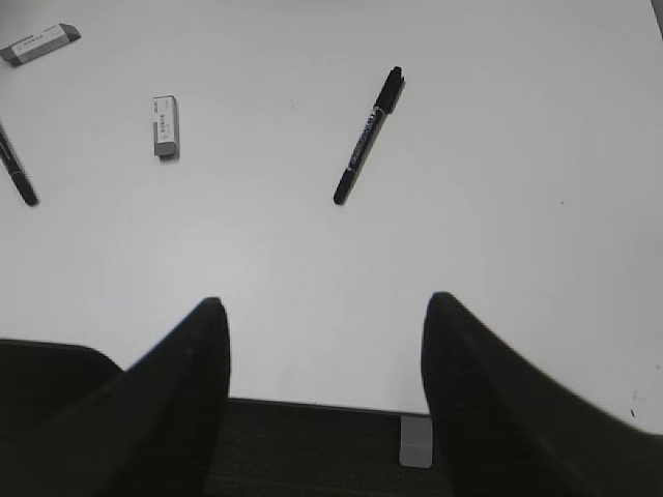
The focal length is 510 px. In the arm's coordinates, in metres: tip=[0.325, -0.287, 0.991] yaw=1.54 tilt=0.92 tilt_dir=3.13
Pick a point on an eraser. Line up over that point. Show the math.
Eraser: at (165, 126)
Going straight down, the gripper lands at: (337, 480)
Offset right in the picture ≈ -0.125 m
Offset up in the picture ≈ 0.219 m
Picture right, in the arm's axes = (cos(yaw), sin(yaw)) = (cos(1.54), sin(1.54)) = (0.031, 1.000)
Picture up, in the arm's axes = (-sin(yaw), cos(yaw)) = (-1.000, 0.031)
Move = offset right · picture right + offset up · picture up = -0.125 · (0.031, 1.000) + 0.219 · (-1.000, 0.031) = (-0.223, -0.118) m
New position = tip + move = (0.325, -0.287) + (-0.223, -0.118) = (0.102, -0.405) m
Distance to move = √((-0.223)² + (-0.118)²) = 0.252 m
Lined up to begin with (within 0.02 m)? 0.252 ≥ 0.02, so no
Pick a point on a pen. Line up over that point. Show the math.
Pen: at (370, 135)
Going straight down, the gripper lands at: (337, 480)
Offset right in the picture ≈ 0.032 m
Offset up in the picture ≈ 0.211 m
Picture right, in the arm's axes = (cos(yaw), sin(yaw)) = (cos(1.54), sin(1.54)) = (0.031, 1.000)
Picture up, in the arm's axes = (-sin(yaw), cos(yaw)) = (-1.000, 0.031)
Move = offset right · picture right + offset up · picture up = 0.032 · (0.031, 1.000) + 0.211 · (-1.000, 0.031) = (-0.210, 0.039) m
New position = tip + move = (0.325, -0.287) + (-0.210, 0.039) = (0.115, -0.248) m
Distance to move = √((-0.210)² + 0.039²) = 0.214 m
Lined up to begin with (within 0.02 m)? 0.214 ≥ 0.02, so no
